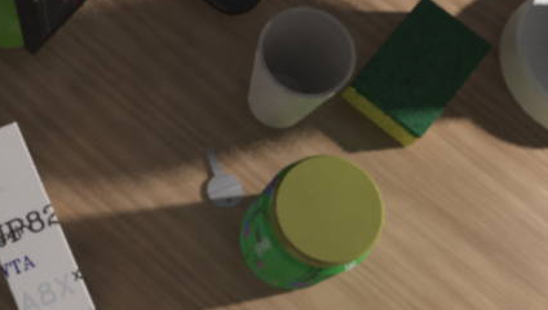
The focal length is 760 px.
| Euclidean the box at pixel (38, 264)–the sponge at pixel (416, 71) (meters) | 0.340 |
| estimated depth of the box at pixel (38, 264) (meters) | 0.464 |
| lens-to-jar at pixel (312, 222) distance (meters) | 0.488 |
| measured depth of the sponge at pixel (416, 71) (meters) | 0.632 |
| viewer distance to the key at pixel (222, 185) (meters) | 0.595 |
